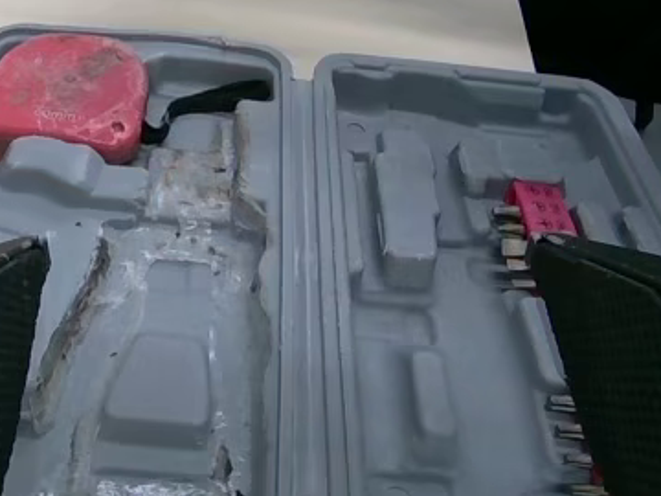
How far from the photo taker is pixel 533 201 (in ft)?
0.805

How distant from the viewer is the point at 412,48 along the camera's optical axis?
340 mm

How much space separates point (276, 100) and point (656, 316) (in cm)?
20.5

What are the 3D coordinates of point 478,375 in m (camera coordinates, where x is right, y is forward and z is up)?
(0.041, 0.214, -0.036)

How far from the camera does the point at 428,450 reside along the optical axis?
18.8cm

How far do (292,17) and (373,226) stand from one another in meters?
0.154

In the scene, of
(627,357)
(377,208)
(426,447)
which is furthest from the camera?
(377,208)

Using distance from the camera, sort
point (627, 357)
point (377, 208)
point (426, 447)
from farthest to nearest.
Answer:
point (377, 208) > point (426, 447) > point (627, 357)

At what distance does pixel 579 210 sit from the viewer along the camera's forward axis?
0.249m

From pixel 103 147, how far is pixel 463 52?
184mm

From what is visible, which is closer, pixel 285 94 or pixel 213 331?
pixel 213 331

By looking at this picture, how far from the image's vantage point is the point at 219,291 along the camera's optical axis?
216 mm

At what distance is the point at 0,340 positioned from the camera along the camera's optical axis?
3.16 inches

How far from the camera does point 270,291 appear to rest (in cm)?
20.5

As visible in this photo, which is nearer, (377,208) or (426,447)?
(426,447)

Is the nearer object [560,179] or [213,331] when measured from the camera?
[213,331]

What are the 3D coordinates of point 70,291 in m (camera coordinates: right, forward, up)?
(-0.073, 0.197, -0.012)

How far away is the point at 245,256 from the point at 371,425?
0.066m

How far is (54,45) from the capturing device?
258 mm

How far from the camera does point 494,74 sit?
0.283m

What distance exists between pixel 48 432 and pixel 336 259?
0.302ft

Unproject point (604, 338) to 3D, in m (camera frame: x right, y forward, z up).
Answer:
(0.031, 0.089, -0.010)

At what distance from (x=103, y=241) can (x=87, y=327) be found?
30 mm
